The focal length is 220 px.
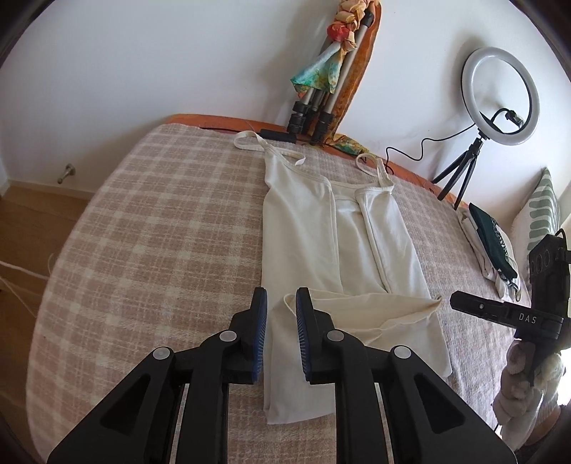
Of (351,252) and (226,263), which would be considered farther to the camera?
(351,252)

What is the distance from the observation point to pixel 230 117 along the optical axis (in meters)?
0.409

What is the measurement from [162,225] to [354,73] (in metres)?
0.385

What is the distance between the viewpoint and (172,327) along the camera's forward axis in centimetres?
15.2

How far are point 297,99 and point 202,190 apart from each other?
0.285m

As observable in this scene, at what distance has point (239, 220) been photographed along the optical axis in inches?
9.29

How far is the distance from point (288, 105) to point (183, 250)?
14.21 inches

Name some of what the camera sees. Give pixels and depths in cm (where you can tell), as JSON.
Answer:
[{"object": "small tripod", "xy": [474, 148]}, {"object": "checked blanket", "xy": [160, 232], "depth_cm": 20.3}, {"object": "coloured scarf", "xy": [321, 71], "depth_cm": 28.4}]

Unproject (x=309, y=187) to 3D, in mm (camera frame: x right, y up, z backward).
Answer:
(37, 66, -287)

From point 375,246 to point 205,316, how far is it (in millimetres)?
213

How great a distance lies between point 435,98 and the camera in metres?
0.327

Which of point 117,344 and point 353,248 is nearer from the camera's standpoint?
point 117,344

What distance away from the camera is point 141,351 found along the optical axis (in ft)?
0.431

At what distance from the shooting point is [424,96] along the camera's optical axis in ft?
1.087

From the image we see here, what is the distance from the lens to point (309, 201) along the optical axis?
0.892 ft

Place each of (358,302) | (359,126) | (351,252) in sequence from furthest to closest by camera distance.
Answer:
(359,126) → (351,252) → (358,302)

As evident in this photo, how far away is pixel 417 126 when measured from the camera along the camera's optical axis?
393 millimetres

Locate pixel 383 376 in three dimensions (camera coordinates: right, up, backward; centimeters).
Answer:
(3.7, -5.0, -6.2)
